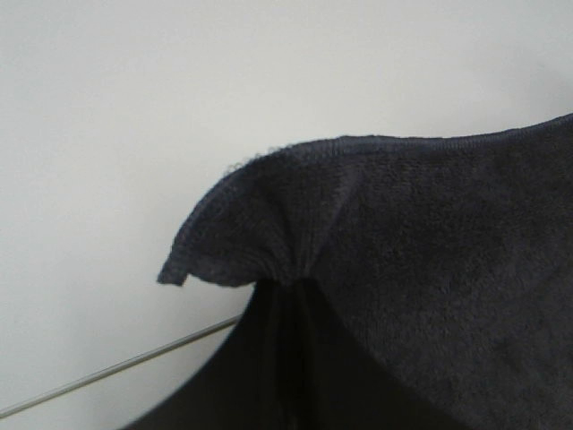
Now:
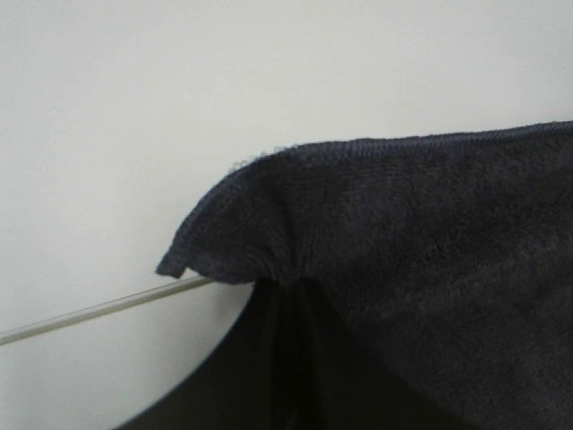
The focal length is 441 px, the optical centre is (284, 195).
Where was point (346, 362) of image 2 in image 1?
on the gripper
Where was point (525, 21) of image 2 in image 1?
[414, 100]
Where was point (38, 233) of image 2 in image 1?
[32, 316]
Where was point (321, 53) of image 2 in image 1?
[253, 138]
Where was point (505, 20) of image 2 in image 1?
[399, 99]
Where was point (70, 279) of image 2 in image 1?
[61, 353]
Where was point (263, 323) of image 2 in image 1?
on the gripper
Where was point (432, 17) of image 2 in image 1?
[342, 99]
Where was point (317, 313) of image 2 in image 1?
on the gripper
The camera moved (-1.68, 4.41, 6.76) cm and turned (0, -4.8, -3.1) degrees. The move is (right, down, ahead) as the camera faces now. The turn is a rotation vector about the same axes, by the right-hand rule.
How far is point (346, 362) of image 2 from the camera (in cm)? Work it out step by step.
Match in image 1: it moves with the camera, so can't triangulate
Depth ~ 7.8 cm
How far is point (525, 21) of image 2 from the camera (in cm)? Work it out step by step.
Match in image 1: (414, 100)
Lens distortion: small
Without the rotation = (414, 100) rotated by (0, 4.8, 3.1) degrees = (460, 106)
Parallax in y = 106 - 21 = 85 px
Pixels from centre = 106 - 195 = -89 px
Depth = (focal length * move down - pixels from centre * move ahead) / parallax = (441 * 4.41 - (-89) * 6.76) / 85 = (1944.81 - (-601.64)) / 85 = 2546.45 / 85 = 30.0 cm
